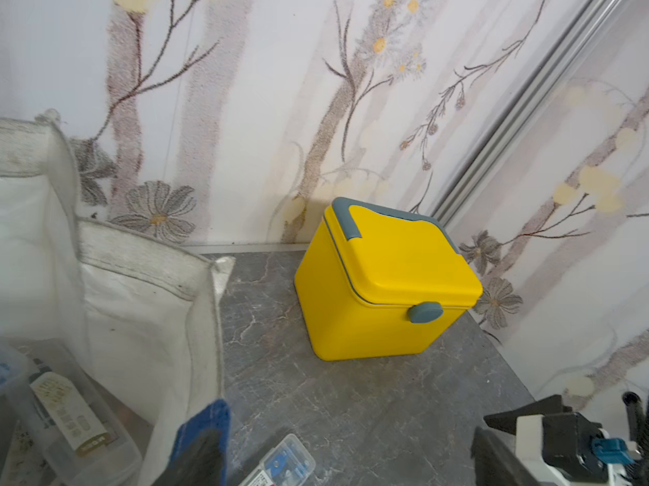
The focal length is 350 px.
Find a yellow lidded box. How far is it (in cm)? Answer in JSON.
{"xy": [380, 284], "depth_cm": 36.9}
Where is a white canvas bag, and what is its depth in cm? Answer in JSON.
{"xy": [4, 241], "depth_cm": 20.2}
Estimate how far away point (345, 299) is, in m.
0.39
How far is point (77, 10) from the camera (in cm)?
28.7
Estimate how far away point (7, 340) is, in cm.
25.7
